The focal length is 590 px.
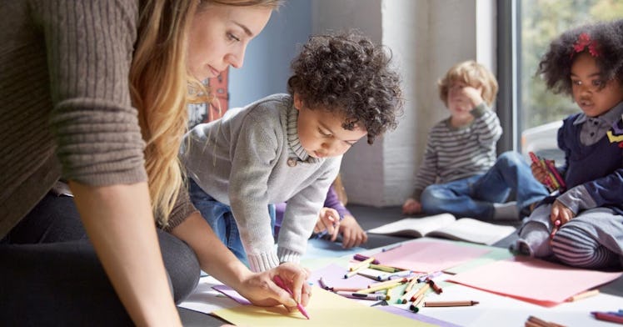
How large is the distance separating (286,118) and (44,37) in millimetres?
707

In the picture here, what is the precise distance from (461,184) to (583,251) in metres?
1.09

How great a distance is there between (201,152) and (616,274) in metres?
1.04

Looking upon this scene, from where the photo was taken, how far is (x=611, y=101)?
168cm

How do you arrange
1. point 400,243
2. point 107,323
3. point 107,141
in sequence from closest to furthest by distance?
point 107,141 < point 107,323 < point 400,243

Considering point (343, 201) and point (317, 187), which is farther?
point (343, 201)

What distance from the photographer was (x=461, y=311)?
3.67 feet

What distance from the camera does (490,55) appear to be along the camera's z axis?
2758mm

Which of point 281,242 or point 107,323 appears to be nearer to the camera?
point 107,323

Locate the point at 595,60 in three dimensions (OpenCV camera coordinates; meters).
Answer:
(0.81, -0.30, 1.69)

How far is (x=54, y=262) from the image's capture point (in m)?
0.76

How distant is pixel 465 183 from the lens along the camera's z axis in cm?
255

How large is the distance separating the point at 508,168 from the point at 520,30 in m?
0.76

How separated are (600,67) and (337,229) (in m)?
0.88

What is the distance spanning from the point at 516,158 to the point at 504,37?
2.15 ft

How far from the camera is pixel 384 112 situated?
1.22m

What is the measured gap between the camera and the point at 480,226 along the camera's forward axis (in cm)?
207

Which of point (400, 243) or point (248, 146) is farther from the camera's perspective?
point (400, 243)

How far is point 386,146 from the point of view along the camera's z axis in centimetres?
282

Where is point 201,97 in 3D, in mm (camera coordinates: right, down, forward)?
(-186, -111, 991)

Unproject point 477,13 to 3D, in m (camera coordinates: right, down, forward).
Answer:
(0.76, -0.68, 2.68)

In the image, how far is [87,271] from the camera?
76cm

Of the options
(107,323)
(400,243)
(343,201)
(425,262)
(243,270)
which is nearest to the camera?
(107,323)
